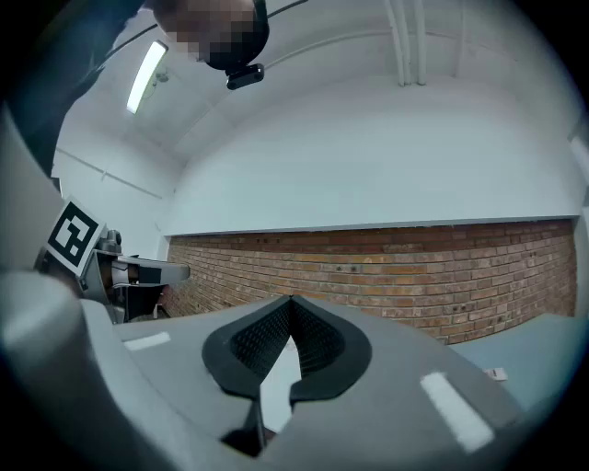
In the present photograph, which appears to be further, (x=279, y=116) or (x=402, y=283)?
(x=279, y=116)

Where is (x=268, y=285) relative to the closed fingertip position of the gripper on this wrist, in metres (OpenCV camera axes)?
(-0.170, 0.347, 0.855)

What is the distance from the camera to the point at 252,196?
1.074 meters

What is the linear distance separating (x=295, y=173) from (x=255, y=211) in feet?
1.328

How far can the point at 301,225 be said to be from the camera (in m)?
0.804

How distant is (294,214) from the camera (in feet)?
2.768

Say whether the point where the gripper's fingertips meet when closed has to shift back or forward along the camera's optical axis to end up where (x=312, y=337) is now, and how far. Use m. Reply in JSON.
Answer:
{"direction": "back", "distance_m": 0.027}

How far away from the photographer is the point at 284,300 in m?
0.098

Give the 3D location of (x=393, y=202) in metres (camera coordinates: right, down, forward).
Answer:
(0.507, -0.142, 0.599)

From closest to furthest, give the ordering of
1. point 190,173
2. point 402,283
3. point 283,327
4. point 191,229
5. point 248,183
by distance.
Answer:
point 283,327
point 402,283
point 248,183
point 191,229
point 190,173

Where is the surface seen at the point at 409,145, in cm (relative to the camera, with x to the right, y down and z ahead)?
(70.2, -51.4, 60.8)

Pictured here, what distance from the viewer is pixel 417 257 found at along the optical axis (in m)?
0.592

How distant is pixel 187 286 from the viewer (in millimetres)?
1490

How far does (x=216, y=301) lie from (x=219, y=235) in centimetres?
68.3

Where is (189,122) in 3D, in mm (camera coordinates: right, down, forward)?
(-1715, -1796, 1616)

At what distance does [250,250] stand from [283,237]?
0.331 m

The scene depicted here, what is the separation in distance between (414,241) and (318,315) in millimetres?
848

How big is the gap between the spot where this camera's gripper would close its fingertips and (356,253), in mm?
755

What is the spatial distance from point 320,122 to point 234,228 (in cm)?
113.7

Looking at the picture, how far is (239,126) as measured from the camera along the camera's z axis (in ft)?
5.538

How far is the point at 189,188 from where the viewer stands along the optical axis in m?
1.922

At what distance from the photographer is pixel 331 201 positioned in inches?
29.78

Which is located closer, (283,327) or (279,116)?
(283,327)

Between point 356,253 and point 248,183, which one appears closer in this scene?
point 356,253

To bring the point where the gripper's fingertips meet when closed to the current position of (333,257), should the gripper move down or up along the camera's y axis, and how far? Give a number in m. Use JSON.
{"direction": "down", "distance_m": 0.106}

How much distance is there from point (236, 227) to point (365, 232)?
0.940 metres

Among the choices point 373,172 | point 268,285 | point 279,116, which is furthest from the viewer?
point 279,116
